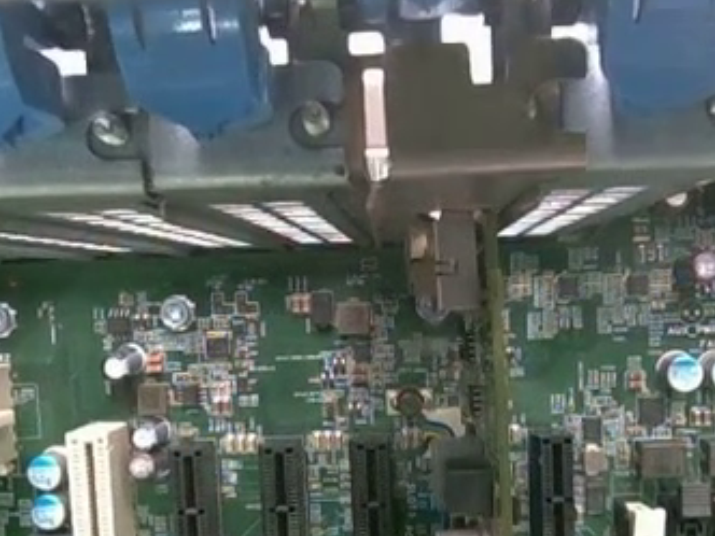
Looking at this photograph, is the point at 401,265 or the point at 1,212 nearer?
the point at 1,212

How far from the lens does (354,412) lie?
193mm

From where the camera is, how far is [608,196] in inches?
4.25

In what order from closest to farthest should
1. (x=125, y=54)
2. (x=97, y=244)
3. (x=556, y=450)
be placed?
(x=125, y=54), (x=97, y=244), (x=556, y=450)

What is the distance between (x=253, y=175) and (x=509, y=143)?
2.6cm

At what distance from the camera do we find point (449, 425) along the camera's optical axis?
0.627 feet

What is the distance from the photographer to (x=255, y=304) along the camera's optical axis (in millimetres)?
196

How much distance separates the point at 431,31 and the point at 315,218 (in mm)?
44

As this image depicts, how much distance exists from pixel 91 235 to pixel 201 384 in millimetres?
66

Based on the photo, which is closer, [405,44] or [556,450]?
[405,44]

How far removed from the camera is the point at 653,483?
7.35 inches

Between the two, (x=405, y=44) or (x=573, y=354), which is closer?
(x=405, y=44)

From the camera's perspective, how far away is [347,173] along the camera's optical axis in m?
0.087

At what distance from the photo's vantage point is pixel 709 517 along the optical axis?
0.170 metres

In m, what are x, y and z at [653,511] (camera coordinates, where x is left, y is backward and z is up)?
(-0.062, -0.169, -0.051)

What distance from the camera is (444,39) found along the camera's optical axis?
0.085m

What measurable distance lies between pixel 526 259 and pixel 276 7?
121 millimetres

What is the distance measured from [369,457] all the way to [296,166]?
4.40 inches

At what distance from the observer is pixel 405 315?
193mm

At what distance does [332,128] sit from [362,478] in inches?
4.59

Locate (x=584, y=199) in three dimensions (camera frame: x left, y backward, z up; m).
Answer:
(-0.029, -0.107, 0.009)

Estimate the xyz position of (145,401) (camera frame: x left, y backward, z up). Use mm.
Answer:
(48, -196, -31)

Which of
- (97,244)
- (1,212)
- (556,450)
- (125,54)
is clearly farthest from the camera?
(556,450)
